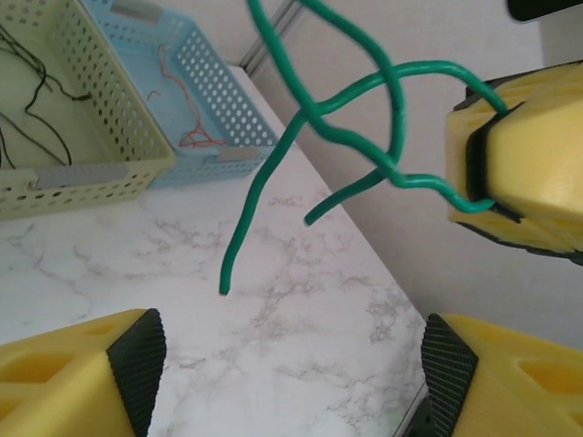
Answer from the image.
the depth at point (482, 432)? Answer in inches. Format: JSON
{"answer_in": 2.7}
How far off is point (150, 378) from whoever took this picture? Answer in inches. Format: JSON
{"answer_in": 3.5}
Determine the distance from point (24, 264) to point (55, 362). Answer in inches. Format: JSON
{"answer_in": 12.9}
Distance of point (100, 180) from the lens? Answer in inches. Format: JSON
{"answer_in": 13.8}
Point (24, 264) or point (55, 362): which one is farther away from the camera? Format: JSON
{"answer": "point (24, 264)"}
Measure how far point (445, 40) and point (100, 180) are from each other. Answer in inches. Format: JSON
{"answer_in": 24.6}
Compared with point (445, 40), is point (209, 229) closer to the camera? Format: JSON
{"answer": true}
